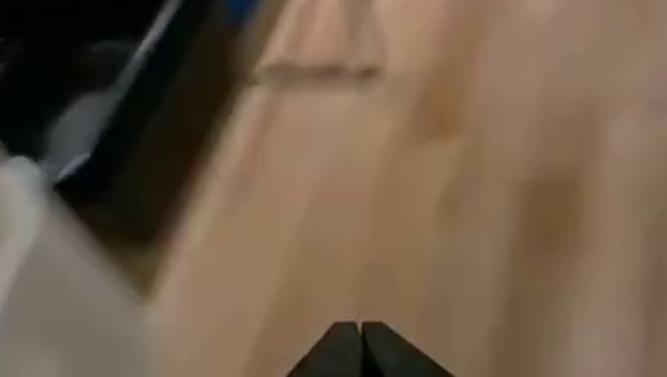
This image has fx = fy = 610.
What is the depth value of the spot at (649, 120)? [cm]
37.2
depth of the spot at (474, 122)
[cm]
40.6
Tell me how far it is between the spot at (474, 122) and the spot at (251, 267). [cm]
17.4
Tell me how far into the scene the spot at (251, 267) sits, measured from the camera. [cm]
39.4
